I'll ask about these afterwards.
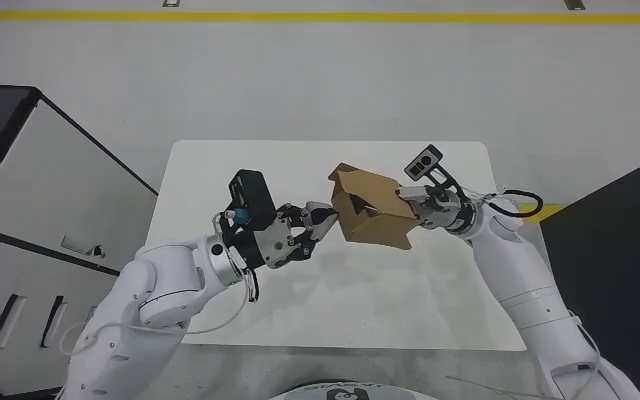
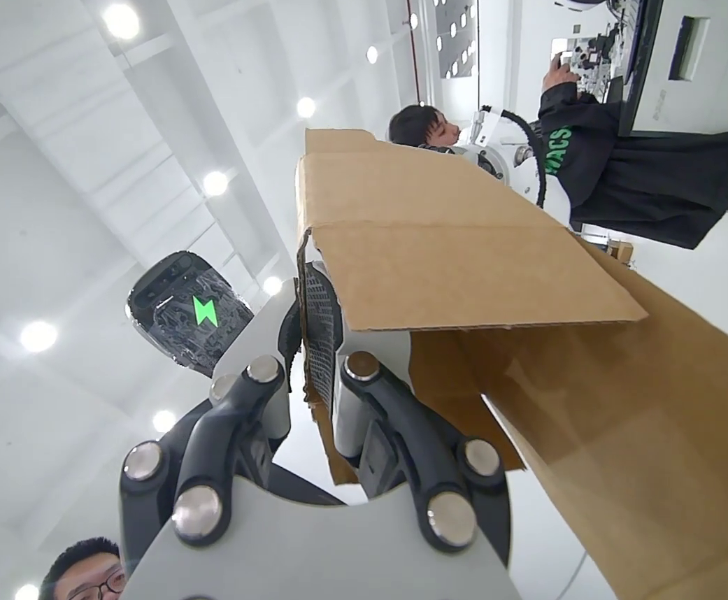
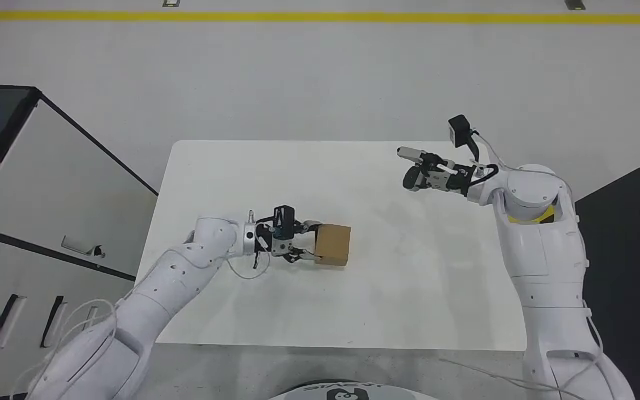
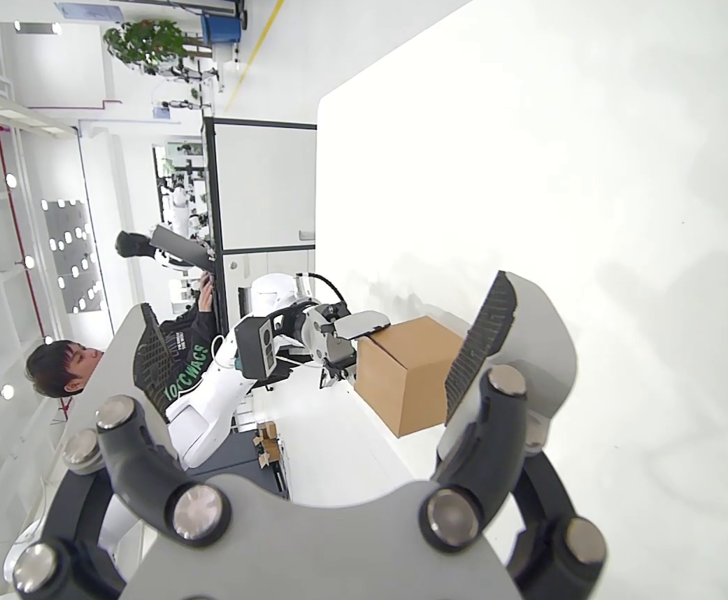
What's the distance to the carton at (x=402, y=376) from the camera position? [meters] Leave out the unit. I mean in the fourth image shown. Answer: 0.30
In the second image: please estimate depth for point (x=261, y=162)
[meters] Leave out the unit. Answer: 3.86
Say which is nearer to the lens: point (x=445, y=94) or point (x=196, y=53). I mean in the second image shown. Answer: point (x=196, y=53)
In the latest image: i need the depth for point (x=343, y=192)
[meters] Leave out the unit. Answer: 0.63
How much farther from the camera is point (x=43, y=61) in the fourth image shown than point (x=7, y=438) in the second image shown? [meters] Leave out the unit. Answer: 1.97
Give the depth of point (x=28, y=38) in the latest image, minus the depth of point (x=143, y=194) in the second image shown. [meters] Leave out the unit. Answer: 1.34
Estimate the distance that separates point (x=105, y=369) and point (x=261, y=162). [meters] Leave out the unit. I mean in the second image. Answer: 2.73
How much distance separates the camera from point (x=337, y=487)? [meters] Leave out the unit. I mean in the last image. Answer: 2.98
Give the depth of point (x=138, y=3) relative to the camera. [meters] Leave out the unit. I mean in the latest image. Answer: 3.34
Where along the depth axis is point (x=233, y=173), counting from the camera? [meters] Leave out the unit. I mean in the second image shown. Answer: 3.55
